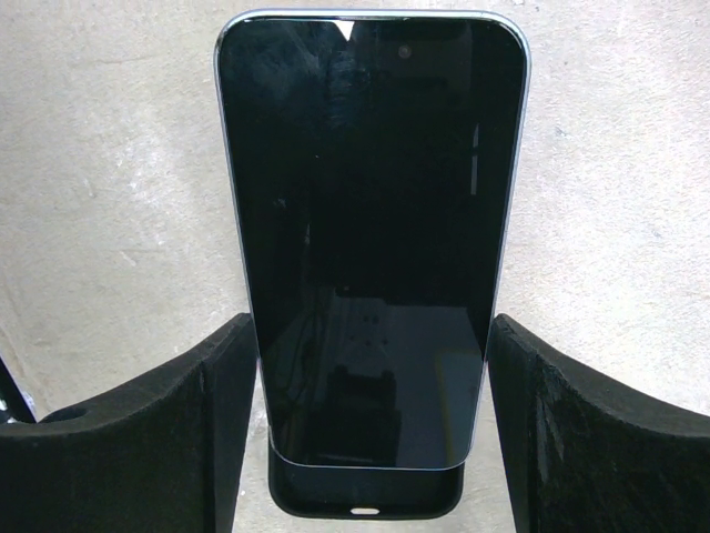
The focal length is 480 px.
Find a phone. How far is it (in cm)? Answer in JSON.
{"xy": [372, 97], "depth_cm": 10.9}
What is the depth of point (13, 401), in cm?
18.8
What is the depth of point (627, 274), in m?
0.19
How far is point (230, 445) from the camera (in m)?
0.12
